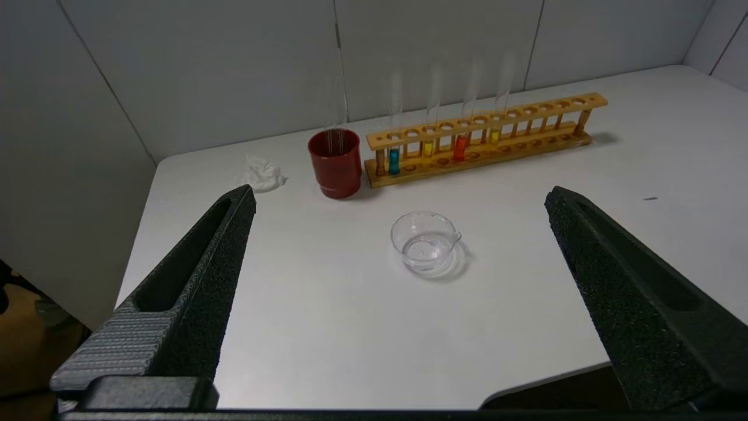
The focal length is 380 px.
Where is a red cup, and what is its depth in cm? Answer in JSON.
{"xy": [333, 144], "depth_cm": 62.2}
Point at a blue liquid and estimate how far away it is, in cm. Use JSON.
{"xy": [395, 149], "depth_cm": 60.8}
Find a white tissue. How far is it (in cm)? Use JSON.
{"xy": [260, 176], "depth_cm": 65.3}
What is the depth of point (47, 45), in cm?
58.3
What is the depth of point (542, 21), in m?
0.720
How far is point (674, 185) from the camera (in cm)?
58.0
